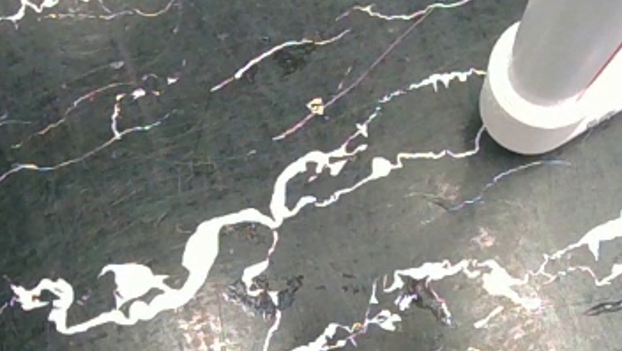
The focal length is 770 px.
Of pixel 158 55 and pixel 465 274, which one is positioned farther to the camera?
pixel 158 55

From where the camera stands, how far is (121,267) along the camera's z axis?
27.6 centimetres

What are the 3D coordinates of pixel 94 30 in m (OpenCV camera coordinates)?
(-0.081, -0.054, 0.296)

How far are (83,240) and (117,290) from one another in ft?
0.074

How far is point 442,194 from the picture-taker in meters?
0.268

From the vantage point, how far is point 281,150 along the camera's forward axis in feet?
0.911

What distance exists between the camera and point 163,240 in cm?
27.6

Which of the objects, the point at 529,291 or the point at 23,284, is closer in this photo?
the point at 529,291

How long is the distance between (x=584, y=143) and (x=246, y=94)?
12.0 centimetres

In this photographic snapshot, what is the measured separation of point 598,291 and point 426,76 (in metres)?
0.095

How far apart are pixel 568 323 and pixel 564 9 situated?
124 mm

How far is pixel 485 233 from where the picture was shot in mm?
263

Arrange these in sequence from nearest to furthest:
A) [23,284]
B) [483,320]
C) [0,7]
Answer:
[483,320] < [23,284] < [0,7]

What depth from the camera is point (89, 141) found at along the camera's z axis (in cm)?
28.7

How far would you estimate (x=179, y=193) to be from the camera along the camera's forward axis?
0.279m

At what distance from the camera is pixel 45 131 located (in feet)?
0.952

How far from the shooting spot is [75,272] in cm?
27.7

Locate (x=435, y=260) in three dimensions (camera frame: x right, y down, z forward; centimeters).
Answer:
(4.3, 3.0, 26.3)

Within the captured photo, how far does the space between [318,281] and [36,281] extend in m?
0.104

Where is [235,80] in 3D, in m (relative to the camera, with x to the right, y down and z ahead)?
(-0.027, -0.034, 0.285)

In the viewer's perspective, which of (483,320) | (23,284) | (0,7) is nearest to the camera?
(483,320)

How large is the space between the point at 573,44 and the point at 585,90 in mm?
42

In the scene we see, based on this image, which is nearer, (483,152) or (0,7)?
(483,152)
